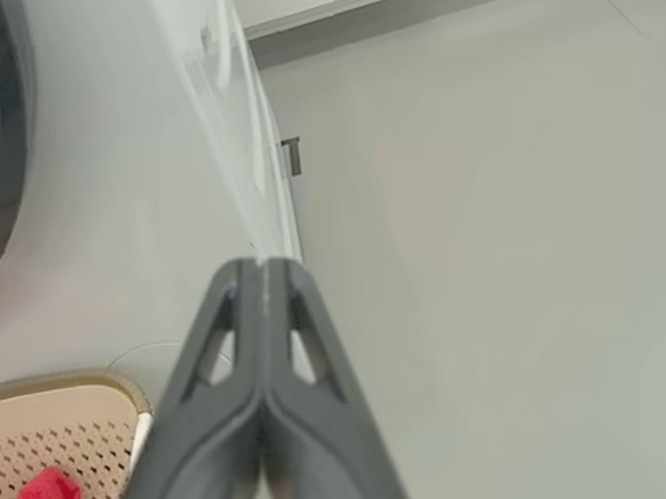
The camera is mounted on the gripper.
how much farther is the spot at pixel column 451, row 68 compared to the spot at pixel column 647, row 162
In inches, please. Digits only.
7.9
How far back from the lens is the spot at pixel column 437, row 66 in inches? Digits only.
38.4
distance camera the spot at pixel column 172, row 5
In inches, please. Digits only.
16.5
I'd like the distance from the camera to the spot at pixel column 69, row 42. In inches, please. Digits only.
15.2
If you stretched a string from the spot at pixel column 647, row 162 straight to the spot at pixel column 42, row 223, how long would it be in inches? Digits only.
22.0
